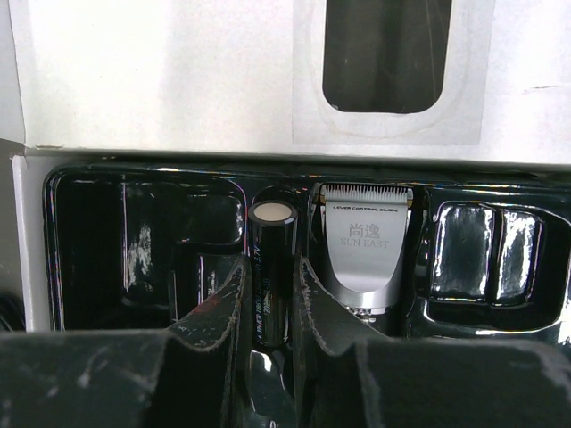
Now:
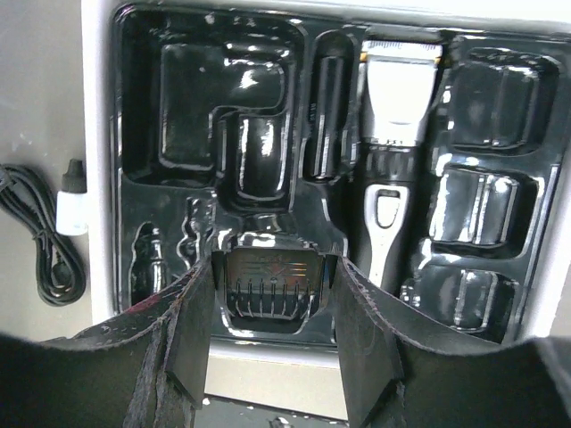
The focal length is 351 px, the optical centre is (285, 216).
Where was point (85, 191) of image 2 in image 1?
hidden
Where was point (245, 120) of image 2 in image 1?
[201, 259]
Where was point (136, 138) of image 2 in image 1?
[86, 290]
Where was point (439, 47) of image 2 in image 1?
[409, 190]
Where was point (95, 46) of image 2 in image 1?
[30, 215]
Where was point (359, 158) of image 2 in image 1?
hidden
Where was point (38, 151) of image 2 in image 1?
[17, 281]
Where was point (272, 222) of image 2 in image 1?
hidden
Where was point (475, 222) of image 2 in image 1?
hidden
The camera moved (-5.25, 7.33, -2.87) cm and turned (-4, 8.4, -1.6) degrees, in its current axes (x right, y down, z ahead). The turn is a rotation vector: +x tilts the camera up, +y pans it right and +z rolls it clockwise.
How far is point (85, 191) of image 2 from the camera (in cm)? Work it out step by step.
Same point in image 1: hidden, so can't triangulate
Estimated depth ≈ 24.8 cm
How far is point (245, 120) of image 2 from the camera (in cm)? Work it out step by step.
Same point in image 1: (201, 259)
Lens distortion: small
With the camera's turn undone = (201, 259) rotated by (4, -8.4, 1.6) degrees = (144, 233)
Disparity in y = 233 - 120 = 113 px
Pixels from centre = 233 - 216 = 17 px
Depth = (focal length * move down - pixels from centre * move ahead) / disparity = (351 * 7.33 - 17 * (-2.87)) / 113 = (2572.83 - (-48.79)) / 113 = 2621.62 / 113 = 23.2 cm
